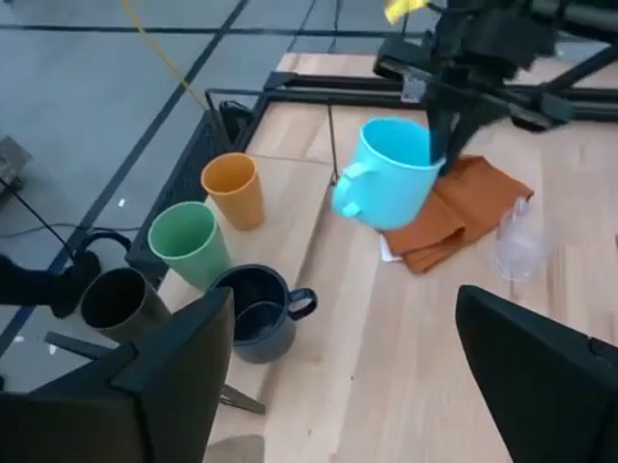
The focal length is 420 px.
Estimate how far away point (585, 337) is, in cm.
7.5
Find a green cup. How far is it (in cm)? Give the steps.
Position in the image: (196, 265)
Endpoints: (170, 265), (215, 219)
Size in the image = √((215 - 170)² + (265 - 219)²) = 64 px
True size ≈ 7.9 cm
Distance from the camera = focal length × true size / size in the image = 420 × 7.9 / 64 = 51.8 cm
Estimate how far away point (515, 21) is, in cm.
31.3
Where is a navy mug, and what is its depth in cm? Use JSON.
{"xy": [271, 306], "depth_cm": 54.5}
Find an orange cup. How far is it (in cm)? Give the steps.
Position in the image: (231, 180)
Endpoints: (216, 157), (262, 221)
Size in the image = √((262 - 216)² + (221 - 157)²) = 79 px
True size ≈ 11.5 cm
Distance from the camera = focal length × true size / size in the image = 420 × 11.5 / 79 = 61.1 cm
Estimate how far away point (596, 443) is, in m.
0.062
